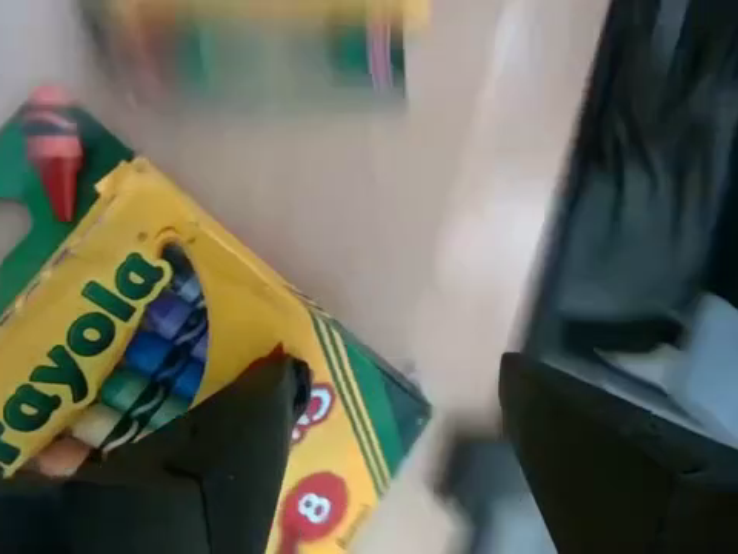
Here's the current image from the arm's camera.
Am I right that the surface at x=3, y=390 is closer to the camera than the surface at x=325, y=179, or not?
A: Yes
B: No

A

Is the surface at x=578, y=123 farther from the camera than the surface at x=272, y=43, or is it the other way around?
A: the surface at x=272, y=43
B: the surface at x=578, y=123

B

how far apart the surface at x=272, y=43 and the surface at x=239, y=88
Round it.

1 cm.

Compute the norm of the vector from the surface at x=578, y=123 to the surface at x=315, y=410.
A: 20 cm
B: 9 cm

B

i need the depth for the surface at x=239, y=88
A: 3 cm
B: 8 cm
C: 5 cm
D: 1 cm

B

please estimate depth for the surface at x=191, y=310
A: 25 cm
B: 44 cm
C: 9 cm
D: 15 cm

C

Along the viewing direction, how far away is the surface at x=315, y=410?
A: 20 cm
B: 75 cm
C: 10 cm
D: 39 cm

C

